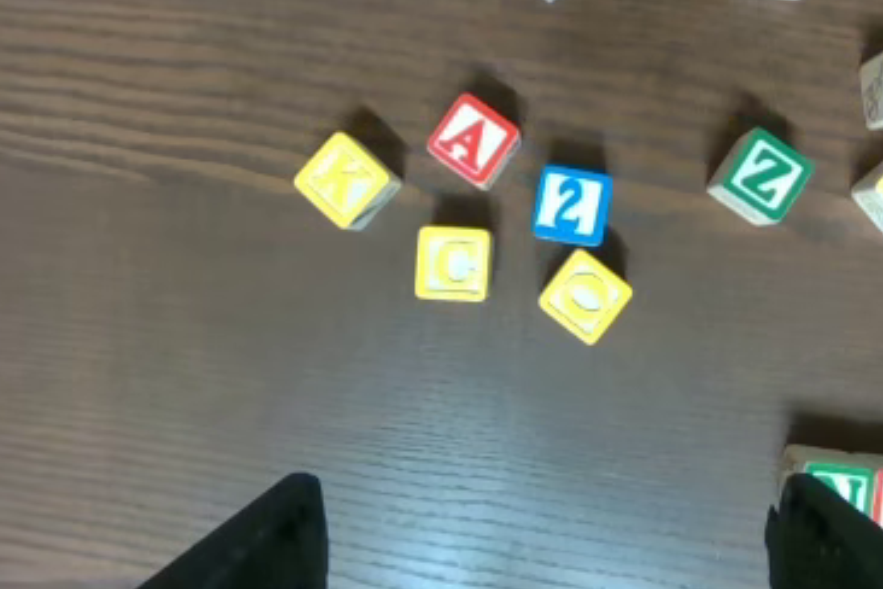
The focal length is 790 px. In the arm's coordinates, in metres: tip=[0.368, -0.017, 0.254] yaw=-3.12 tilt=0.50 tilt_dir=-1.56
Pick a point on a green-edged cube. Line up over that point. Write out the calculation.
Green-edged cube: pixel (763, 172)
Spot straight below the gripper: (534, 344)
Offset right in the image ~ 0.095 m
Offset up in the image ~ 0.076 m
Image right, in the arm's axes = (cos(yaw), sin(yaw)) = (cos(-3.12), sin(-3.12)) = (-1.000, -0.022)
Image up, in the arm's axes = (-sin(yaw), cos(yaw)) = (0.022, -1.000)
Move = offset right * image right + offset up * image up = 0.095 * (-1.000, -0.022) + 0.076 * (0.022, -1.000) = (-0.093, -0.078) m
Target = tip + move = (0.368, -0.017) + (-0.093, -0.078) = (0.275, -0.095) m
Length of the move = sqrt((-0.093)**2 + (-0.078)**2) = 0.121 m
Already lined up (within 0.02 m)? 0.121 >= 0.02, so no
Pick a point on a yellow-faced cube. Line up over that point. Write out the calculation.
Yellow-faced cube: pixel (587, 293)
Spot straight below the gripper: (534, 344)
Offset right in the image ~ 0.022 m
Offset up in the image ~ 0.025 m
Image right, in the arm's axes = (cos(yaw), sin(yaw)) = (cos(-3.12), sin(-3.12)) = (-1.000, -0.022)
Image up, in the arm's axes = (-sin(yaw), cos(yaw)) = (0.022, -1.000)
Move = offset right * image right + offset up * image up = 0.022 * (-1.000, -0.022) + 0.025 * (0.022, -1.000) = (-0.021, -0.025) m
Target = tip + move = (0.368, -0.017) + (-0.021, -0.025) = (0.347, -0.042) m
Length of the move = sqrt((-0.021)**2 + (-0.025)**2) = 0.033 m
Already lined up (within 0.02 m)? 0.033 >= 0.02, so no
